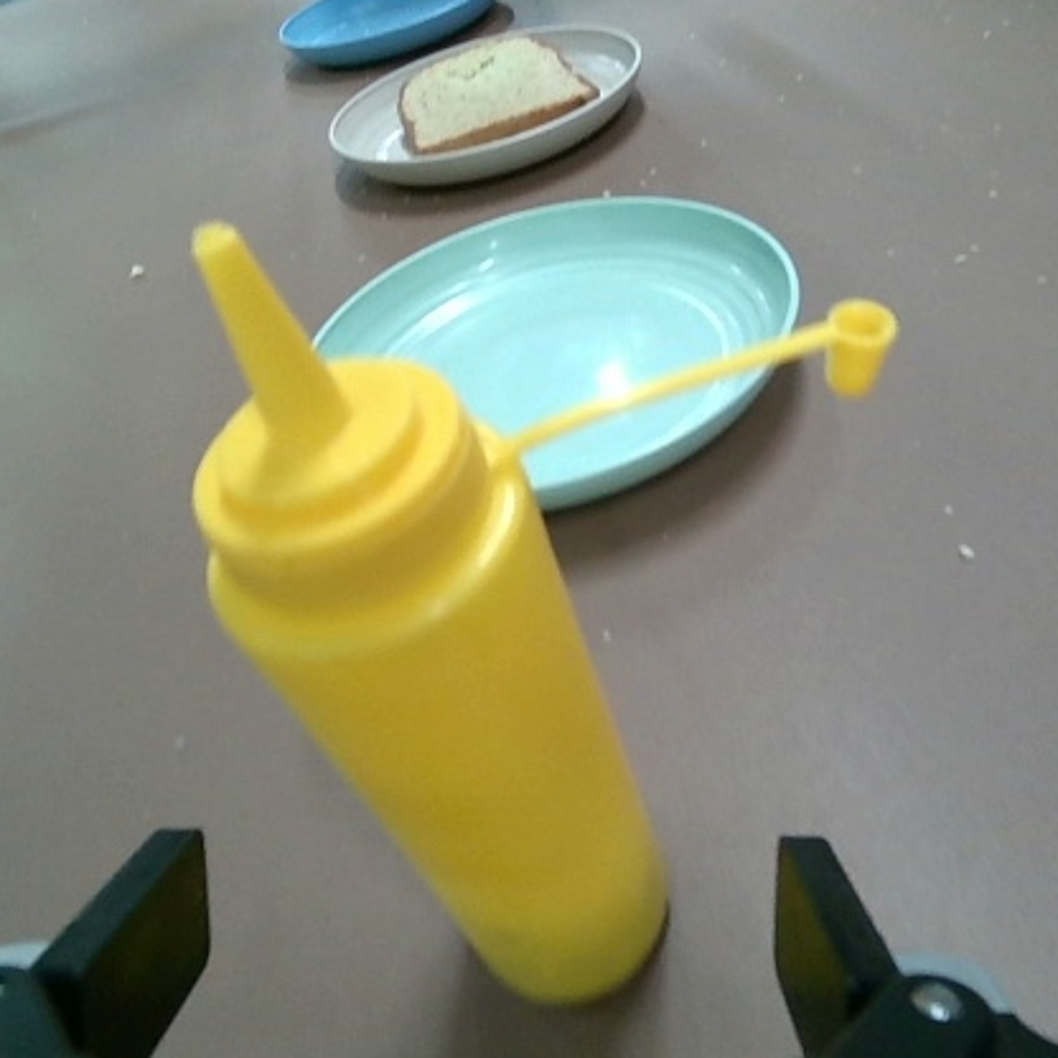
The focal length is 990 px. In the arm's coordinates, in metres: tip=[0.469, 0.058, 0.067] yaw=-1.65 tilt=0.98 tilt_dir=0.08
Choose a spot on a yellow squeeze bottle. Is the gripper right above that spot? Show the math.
Yellow squeeze bottle: at (420, 649)
Going straight down, the gripper lands at: (500, 858)
Offset right in the image ≈ 0.005 m, ignoring height (the point only appears left of the landing spot because of the viewpoint)
Offset up in the image ≈ 0.000 m
Image right, in the arm's axes = (cos(yaw), sin(yaw)) = (cos(-1.65), sin(-1.65)) = (-0.079, -0.997)
Image up, in the arm's axes = (-sin(yaw), cos(yaw)) = (0.997, -0.079)
Move = offset right * image right + offset up * image up = 0.005 * (-0.079, -0.997) + 0.000 * (0.997, -0.079) = (0.000, -0.005) m
Target = tip + move = (0.469, 0.058) + (0.000, -0.005) = (0.469, 0.053) m
Length of the move = sqrt(0.000^2 + (-0.005)^2) = 0.005 m
Lined up (within 0.02 m)? 0.005 < 0.02, so yes
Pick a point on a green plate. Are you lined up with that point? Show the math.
Green plate: at (560, 331)
Going straight down, the gripper lands at: (500, 858)
Offset right in the image ≈ -0.003 m
Offset up in the image ≈ 0.273 m
Image right, in the arm's axes = (cos(yaw), sin(yaw)) = (cos(-1.65), sin(-1.65)) = (-0.079, -0.997)
Image up, in the arm's axes = (-sin(yaw), cos(yaw)) = (0.997, -0.079)
Move = offset right * image right + offset up * image up = -0.003 * (-0.079, -0.997) + 0.273 * (0.997, -0.079) = (0.272, -0.019) m
Target = tip + move = (0.469, 0.058) + (0.272, -0.019) = (0.741, 0.039) m
Length of the move = sqrt(0.272^2 + (-0.019)^2) = 0.273 m
Lined up (within 0.02 m)? 0.273 >= 0.02, so no
